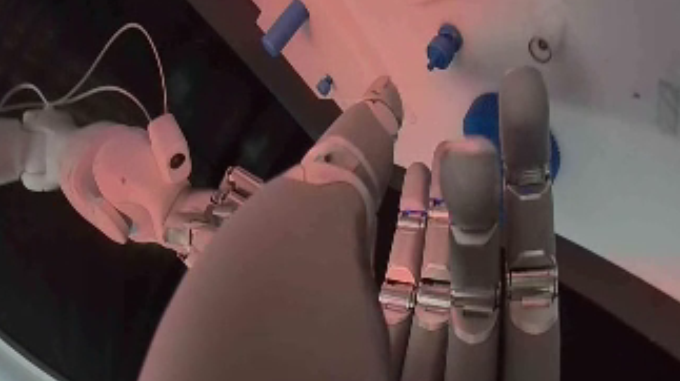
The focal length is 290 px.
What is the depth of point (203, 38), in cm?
78.1
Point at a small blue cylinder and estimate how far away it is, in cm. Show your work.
Location: (295, 15)
Endpoints: (268, 49), (302, 4)
Size in pixels = √((302 - 268)² + (49 - 4)²) = 56 px
Real size ≈ 3.7 cm
Distance from the camera = focal length · real size / size in pixels = 290 · 3.7 / 56 = 19.2 cm
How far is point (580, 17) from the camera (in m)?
0.072
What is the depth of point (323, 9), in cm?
18.2
